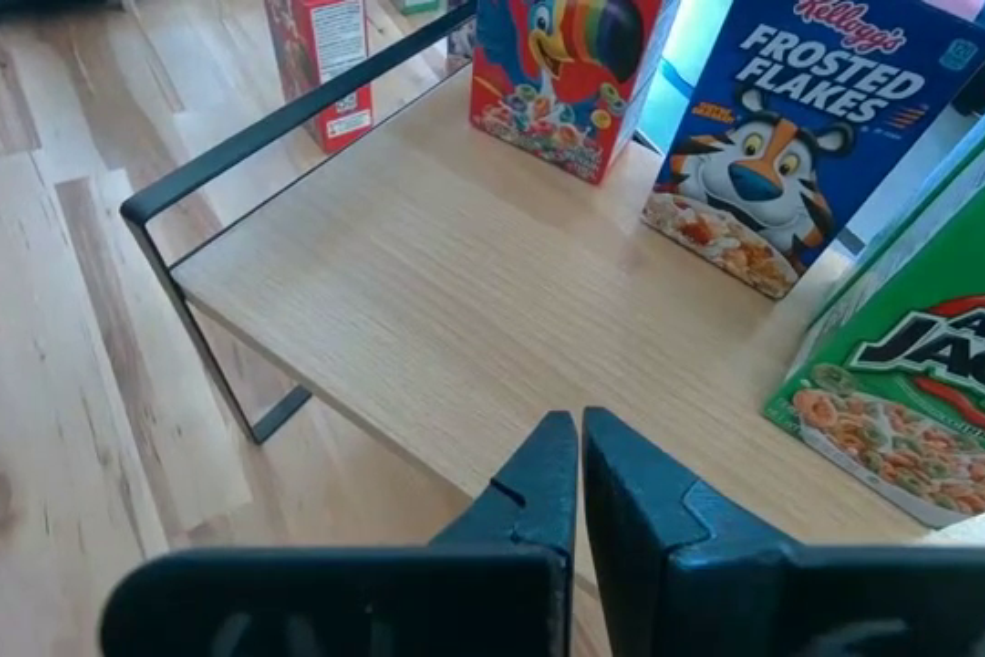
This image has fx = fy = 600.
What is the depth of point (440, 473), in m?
0.193
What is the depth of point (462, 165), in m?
0.273
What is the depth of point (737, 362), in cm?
23.6
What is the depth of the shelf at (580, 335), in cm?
23.2
